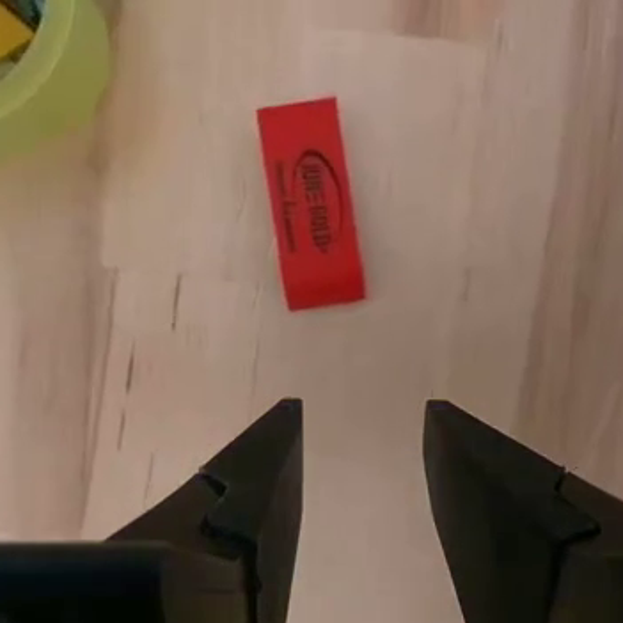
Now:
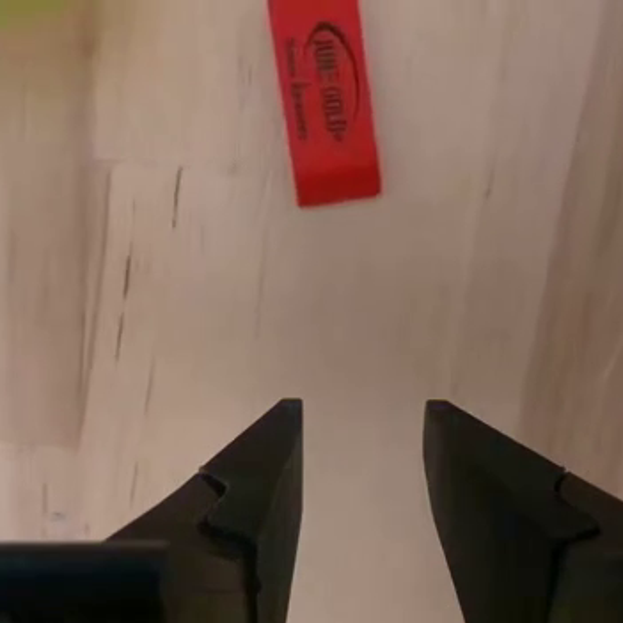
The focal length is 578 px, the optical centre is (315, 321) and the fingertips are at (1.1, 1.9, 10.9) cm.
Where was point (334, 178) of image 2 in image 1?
[321, 284]
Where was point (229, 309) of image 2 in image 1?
[225, 404]
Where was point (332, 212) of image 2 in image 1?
[321, 315]
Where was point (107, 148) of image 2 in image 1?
[112, 256]
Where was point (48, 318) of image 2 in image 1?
[55, 410]
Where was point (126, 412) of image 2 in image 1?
[126, 499]
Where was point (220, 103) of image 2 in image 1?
[217, 218]
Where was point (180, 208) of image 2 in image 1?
[179, 311]
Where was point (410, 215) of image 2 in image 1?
[393, 318]
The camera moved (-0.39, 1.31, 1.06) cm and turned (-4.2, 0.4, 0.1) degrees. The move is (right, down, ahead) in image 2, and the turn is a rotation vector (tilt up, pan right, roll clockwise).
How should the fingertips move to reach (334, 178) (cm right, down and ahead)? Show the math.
Match in image 1: (321, 284)
Lens distortion: small
With the camera's turn undone = (321, 284) rotated by (4.2, -0.4, -0.1) degrees = (317, 241)
Parallax in y = 241 − 178 = 63 px
Pixels from centre = 241 − 321 = -80 px
Depth = (focal length × move down − pixels from centre × move ahead) / parallax = (578 × 1.31 − (-80) × 1.06) / 63 = (757.18 − (-84.8)) / 63 = 841.98 / 63 = 13.4 cm
Right of the camera = (x − centre x) × depth / focal length = (334 − 315) × 13.4 / 578 = 0.4 cm
Down from the camera = (y − centre y) × depth / focal length = (178 − 321) × 13.4 / 578 = -3.3 cm
Offset = (right, down, depth) − fingertips = (0.4, -3.3, 13.4) − (1.1, 1.9, 10.9) = (-0.7, -5.2, 2.5) cm
Would the fingertips close on that exact spot? no
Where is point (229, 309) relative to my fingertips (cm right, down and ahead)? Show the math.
Match in image 1: (225, 404)
Lens distortion: small
With the camera's turn undone = (225, 404) rotated by (4.2, -0.4, -0.1) degrees = (222, 361)
Parallax in y = 361 − 309 = 52 px
Pixels from centre = 361 − 321 = 40 px
Depth = (focal length × move down − pixels from centre × move ahead) / parallax = (578 × 1.31 − 40 × 1.06) / 52 = (757.18 − 42.4) / 52 = 714.78 / 52 = 13.7 cm
Right of the camera = (x − centre x) × depth / focal length = (229 − 315) × 13.7 / 578 = -2.0 cm
Down from the camera = (y − centre y) × depth / focal length = (309 − 321) × 13.7 / 578 = -0.3 cm
Offset = (right, down, depth) − fingertips = (-2.0, -0.3, 13.7) − (1.1, 1.9, 10.9) = (-3.1, -2.2, 2.8) cm
Would the fingertips close on that exact spot? no
